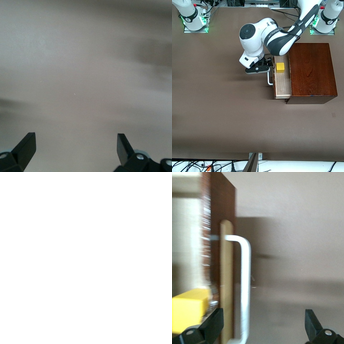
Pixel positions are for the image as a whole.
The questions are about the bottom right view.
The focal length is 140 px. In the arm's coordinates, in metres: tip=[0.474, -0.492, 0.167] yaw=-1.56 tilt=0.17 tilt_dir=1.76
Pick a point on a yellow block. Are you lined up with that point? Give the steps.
Yellow block: pixel (186, 310)
Where the gripper would land: (281, 276)
Offset right in the picture ≈ -0.113 m
Offset up in the picture ≈ -0.009 m
Picture right, in the arm's axes = (cos(yaw), sin(yaw)) = (cos(-1.56), sin(-1.56)) = (0.011, -1.000)
Picture up, in the arm's axes = (-sin(yaw), cos(yaw)) = (1.000, 0.011)
Move = offset right · picture right + offset up · picture up = -0.113 · (0.011, -1.000) + (-0.009) · (1.000, 0.011) = (-0.010, 0.113) m
Target = tip + move = (0.474, -0.492) + (-0.010, 0.113) = (0.464, -0.379) m
Distance to move = √((-0.010)² + 0.113²) = 0.113 m
Lined up (within 0.02 m)? 0.113 ≥ 0.02, so no
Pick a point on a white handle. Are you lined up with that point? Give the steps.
White handle: pixel (245, 287)
Where the gripper would land: (281, 276)
Offset right in the picture ≈ -0.033 m
Offset up in the picture ≈ 0.020 m (measured in the arm's xy plane; from this camera angle, the point appears below the landing spot)
Picture right, in the arm's axes = (cos(yaw), sin(yaw)) = (cos(-1.56), sin(-1.56)) = (0.011, -1.000)
Picture up, in the arm's axes = (-sin(yaw), cos(yaw)) = (1.000, 0.011)
Move = offset right · picture right + offset up · picture up = -0.033 · (0.011, -1.000) + 0.020 · (1.000, 0.011) = (0.020, 0.033) m
Target = tip + move = (0.474, -0.492) + (0.020, 0.033) = (0.494, -0.459) m
Distance to move = √(0.020² + 0.033²) = 0.039 m
Lined up (within 0.02 m)? 0.039 ≥ 0.02, so no
